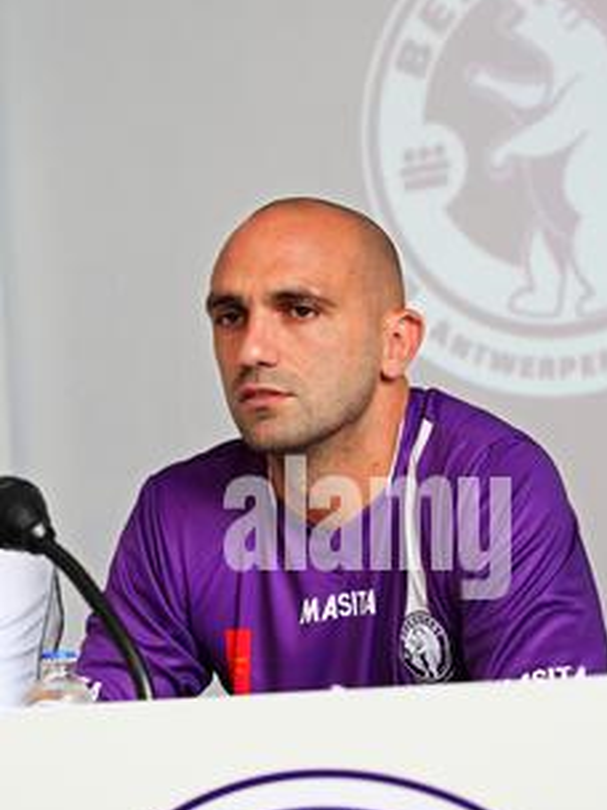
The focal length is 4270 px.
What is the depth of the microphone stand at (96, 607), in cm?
311.8
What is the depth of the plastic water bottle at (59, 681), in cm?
336.8
